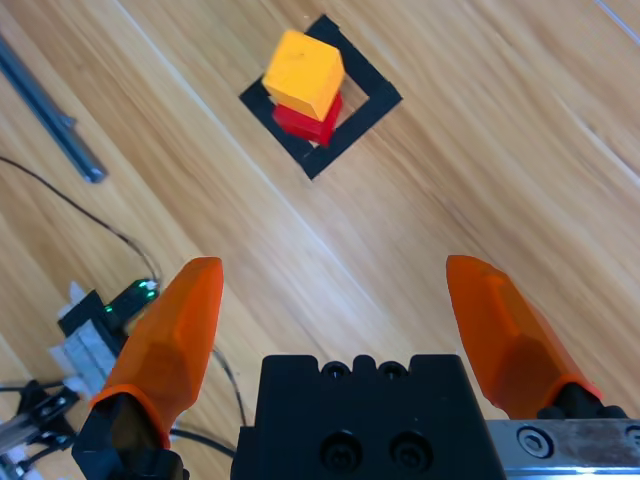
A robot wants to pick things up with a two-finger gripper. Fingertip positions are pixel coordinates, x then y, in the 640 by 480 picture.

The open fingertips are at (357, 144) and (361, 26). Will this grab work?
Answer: No

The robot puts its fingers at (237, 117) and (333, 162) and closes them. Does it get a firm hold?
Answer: No

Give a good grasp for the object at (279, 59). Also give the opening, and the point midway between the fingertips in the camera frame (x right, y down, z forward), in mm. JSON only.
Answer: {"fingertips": [[263, 95], [354, 88]], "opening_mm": 69, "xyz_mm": [-8, -116, 289]}

